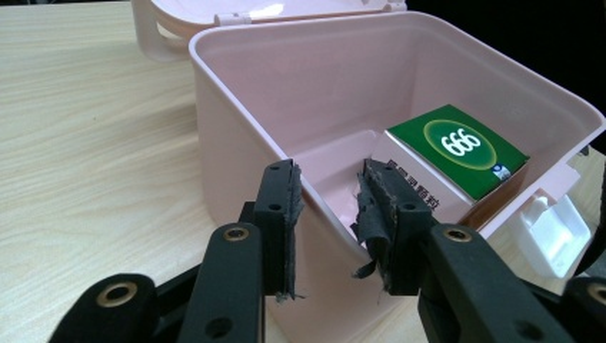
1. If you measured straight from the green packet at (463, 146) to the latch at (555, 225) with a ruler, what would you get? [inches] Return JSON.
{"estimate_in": 3.3}
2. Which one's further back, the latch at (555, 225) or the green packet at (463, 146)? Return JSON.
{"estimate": "green packet"}
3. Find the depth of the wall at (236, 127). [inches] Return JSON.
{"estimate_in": 4.8}
